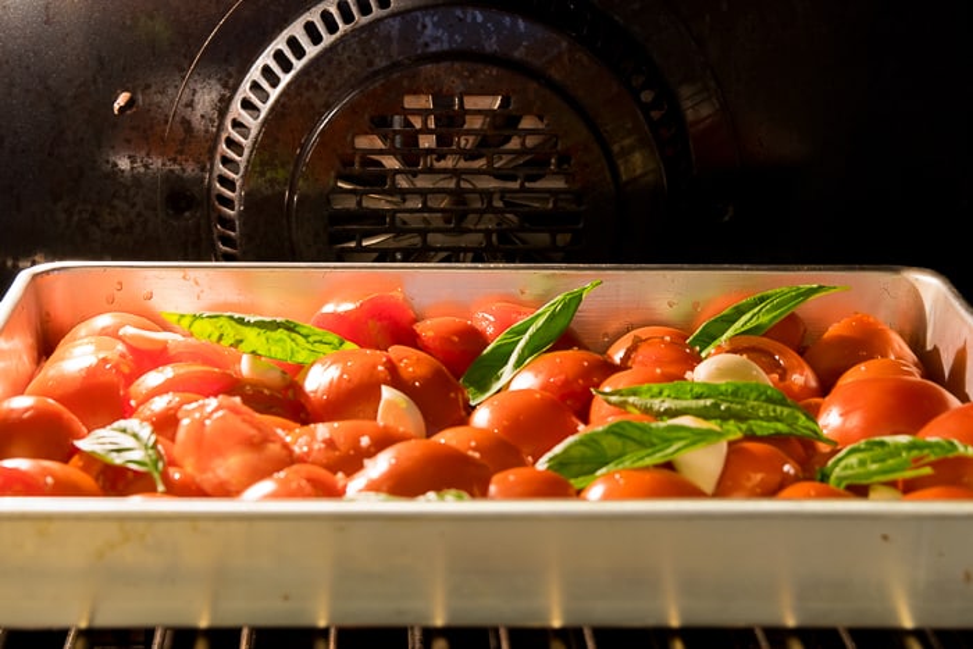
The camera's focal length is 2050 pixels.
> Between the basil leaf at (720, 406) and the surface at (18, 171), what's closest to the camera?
The basil leaf at (720, 406).
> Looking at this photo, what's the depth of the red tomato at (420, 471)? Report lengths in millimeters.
748 mm.
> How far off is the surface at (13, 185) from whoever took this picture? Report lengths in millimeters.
984 mm.
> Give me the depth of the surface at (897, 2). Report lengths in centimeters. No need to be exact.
97 cm.
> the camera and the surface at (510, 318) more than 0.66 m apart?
Yes.
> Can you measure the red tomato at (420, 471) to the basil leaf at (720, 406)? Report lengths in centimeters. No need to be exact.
13 cm.
